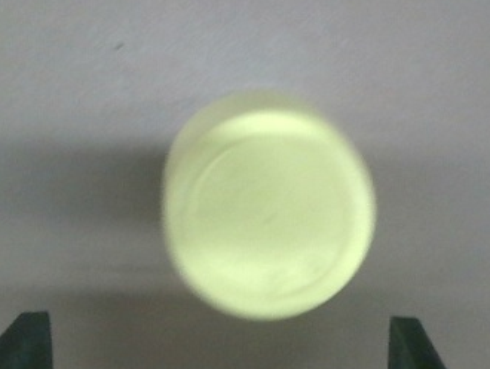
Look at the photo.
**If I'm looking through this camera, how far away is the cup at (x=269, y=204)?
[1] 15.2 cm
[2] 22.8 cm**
1

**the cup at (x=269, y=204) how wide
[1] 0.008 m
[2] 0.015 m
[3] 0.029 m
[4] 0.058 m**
4

